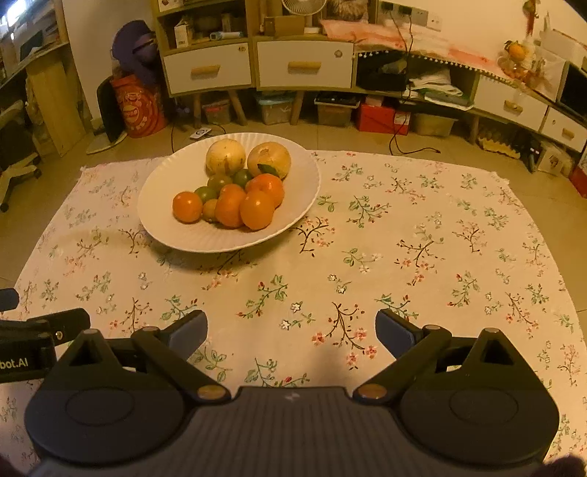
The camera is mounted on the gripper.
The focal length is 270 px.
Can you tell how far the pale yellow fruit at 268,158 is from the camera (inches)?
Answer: Approximately 11.4 inches.
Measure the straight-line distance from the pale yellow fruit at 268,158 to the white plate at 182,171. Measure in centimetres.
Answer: Close to 12.3 centimetres.
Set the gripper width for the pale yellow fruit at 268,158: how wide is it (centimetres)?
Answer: About 4.9 centimetres, judging by the image.
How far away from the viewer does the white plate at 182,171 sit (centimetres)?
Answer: 32.8 centimetres, roughly.
